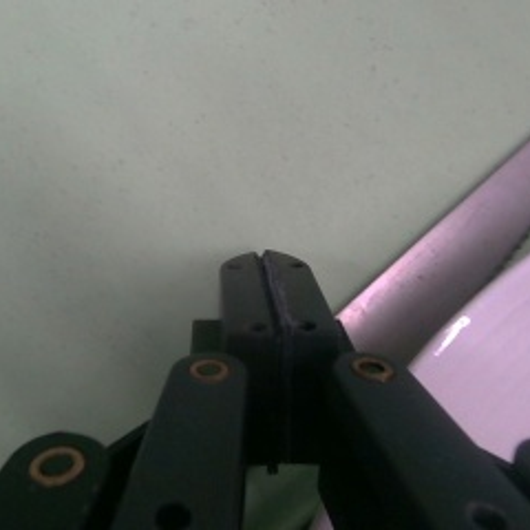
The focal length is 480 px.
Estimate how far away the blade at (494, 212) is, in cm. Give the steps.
Physical span ≈ 1.5 cm
Opposite edges: (475, 191), (520, 240)
Span in pixels = √((520 - 475)² + (240 - 191)²) = 67 px
Distance = focal length · physical span / span in pixels = 480 · 1.5 / 67 = 10.7 cm
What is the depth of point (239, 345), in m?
0.075
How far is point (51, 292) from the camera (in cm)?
11.4
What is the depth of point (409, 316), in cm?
10.9
